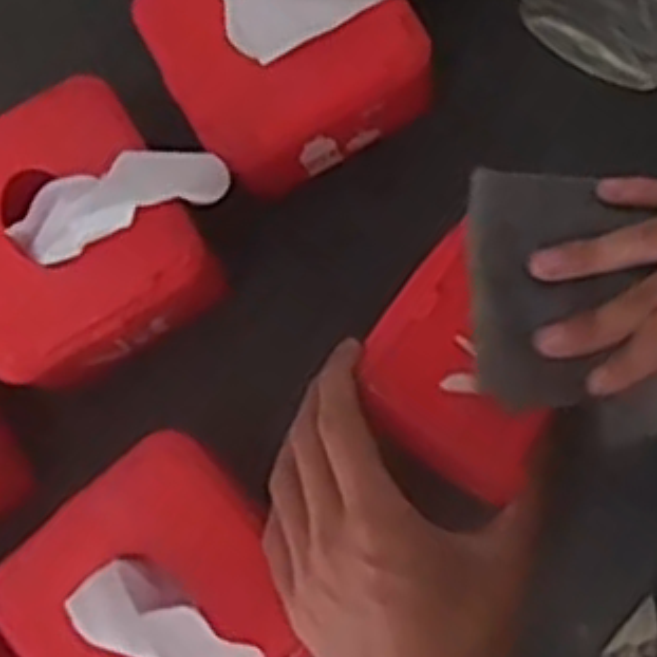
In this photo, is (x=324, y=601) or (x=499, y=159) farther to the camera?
(x=499, y=159)

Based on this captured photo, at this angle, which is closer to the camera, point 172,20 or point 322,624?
point 322,624

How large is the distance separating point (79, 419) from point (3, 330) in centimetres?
9.3

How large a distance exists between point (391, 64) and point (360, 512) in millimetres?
230

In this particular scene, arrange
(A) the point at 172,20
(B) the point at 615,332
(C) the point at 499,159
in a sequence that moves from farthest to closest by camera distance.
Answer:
(C) the point at 499,159 > (A) the point at 172,20 > (B) the point at 615,332

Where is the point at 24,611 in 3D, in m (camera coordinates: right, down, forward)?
(-0.131, 0.122, 0.565)

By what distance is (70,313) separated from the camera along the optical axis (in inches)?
23.39

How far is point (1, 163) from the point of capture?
2.006 feet

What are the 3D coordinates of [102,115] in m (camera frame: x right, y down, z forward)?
(-0.113, -0.108, 0.610)

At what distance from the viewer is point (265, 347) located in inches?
27.70

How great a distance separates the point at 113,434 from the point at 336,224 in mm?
170

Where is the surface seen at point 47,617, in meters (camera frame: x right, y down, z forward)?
(-0.121, 0.125, 0.563)

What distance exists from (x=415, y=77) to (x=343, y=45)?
0.042 m

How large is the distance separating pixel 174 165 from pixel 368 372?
143 mm

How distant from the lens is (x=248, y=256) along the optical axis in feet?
2.290

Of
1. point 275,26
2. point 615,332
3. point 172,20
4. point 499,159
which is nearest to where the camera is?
point 615,332

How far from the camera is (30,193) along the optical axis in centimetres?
60.8

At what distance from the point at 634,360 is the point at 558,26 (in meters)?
0.242

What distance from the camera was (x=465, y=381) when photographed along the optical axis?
1.734 feet

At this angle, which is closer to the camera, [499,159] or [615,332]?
[615,332]

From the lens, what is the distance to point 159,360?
0.690 metres

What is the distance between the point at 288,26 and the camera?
0.550 metres

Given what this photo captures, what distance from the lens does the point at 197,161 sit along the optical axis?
0.589 metres
